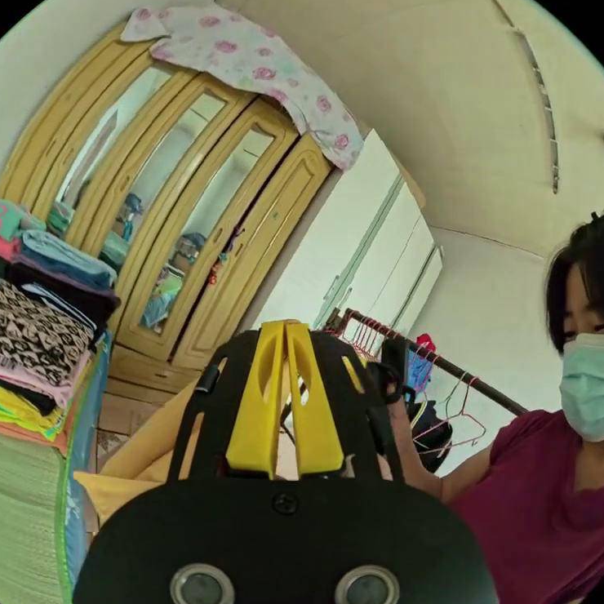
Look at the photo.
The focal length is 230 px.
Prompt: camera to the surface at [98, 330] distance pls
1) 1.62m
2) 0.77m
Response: 2)

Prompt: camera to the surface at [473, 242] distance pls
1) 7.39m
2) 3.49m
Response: 2)

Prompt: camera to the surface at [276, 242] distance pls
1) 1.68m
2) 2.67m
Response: 1)

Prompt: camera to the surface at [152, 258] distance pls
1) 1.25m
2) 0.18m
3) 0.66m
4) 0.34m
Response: 1)

